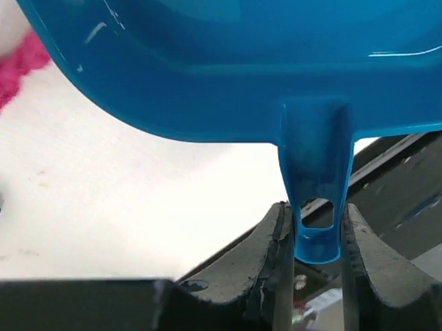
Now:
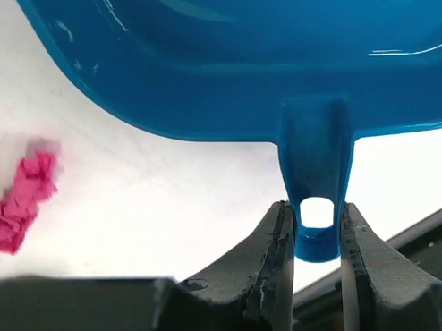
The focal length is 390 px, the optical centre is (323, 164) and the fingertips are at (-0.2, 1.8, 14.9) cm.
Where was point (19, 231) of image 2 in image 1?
out of view
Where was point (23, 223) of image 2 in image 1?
[5, 98]
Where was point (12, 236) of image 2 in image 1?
out of view
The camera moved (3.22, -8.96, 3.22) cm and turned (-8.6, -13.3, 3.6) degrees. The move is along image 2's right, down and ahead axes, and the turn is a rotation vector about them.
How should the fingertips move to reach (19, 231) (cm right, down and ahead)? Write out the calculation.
Match in image 1: out of view, so can't triangulate
Depth ≈ 19.5 cm
Right of the camera ≈ -15.5 cm
Down from the camera ≈ 3.4 cm
Offset = (right, down, depth) - fingertips = (-15.5, 3.4, 19.5) - (-0.2, 1.8, 14.9) = (-15.3, 1.6, 4.6) cm
Would closing now pinch that exact spot? no
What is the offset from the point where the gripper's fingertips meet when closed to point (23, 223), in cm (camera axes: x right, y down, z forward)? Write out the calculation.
Match in image 1: (5, 98)
Lens distortion: small
Without the rotation = (5, 98) rotated by (8.6, 13.3, -3.6) degrees = (122, 65)
Shift in y = 65 - 223 = -158 px
Pixels from centre = 65 - 164 = -99 px
Depth = (focal length · move down - pixels from centre · move ahead) / shift = (390 · (-8.96) - (-99) · 3.22) / (-158) = (-3494.4 - (-318.78)) / (-158) = -3175.62 / (-158) = 20.1 cm
Right of the camera ≈ -15.7 cm
Down from the camera ≈ 3.1 cm
Offset = (right, down, depth) - fingertips = (-15.7, 3.1, 20.1) - (-0.2, 1.8, 14.9) = (-15.5, 1.3, 5.2) cm
Would closing now pinch that exact spot? no
